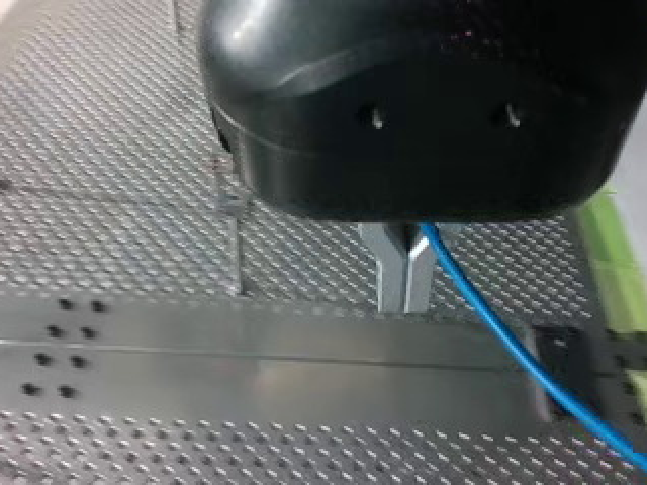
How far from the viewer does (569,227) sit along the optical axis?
0.70 meters

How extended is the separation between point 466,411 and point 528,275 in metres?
0.18

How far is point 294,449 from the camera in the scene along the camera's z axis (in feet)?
1.65

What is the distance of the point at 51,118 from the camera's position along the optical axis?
2.570 feet

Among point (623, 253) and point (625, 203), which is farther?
point (625, 203)

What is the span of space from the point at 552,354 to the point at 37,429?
1.494ft

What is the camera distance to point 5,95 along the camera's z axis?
2.652ft

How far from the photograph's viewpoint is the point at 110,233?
0.66 meters

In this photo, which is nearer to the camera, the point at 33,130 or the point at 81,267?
the point at 81,267

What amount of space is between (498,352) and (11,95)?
67.4 centimetres

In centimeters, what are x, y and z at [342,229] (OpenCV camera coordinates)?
(2.1, -1.5, 67.8)

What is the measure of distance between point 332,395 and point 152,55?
587 millimetres

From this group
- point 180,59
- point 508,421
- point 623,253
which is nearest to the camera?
point 508,421

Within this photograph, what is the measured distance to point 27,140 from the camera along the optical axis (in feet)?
2.46

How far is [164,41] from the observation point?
0.92 m

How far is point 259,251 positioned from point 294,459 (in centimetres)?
22.9

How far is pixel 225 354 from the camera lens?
56.3cm

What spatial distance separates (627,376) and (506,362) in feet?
0.38

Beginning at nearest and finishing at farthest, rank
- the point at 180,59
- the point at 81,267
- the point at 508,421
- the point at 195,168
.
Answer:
the point at 508,421 < the point at 81,267 < the point at 195,168 < the point at 180,59

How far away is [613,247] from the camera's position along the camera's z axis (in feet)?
2.23

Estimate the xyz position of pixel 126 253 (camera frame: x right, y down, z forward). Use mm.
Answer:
(-200, 12, 639)

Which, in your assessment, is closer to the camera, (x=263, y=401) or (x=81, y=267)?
(x=263, y=401)

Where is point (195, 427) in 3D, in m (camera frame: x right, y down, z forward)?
(-0.106, 0.153, 0.514)
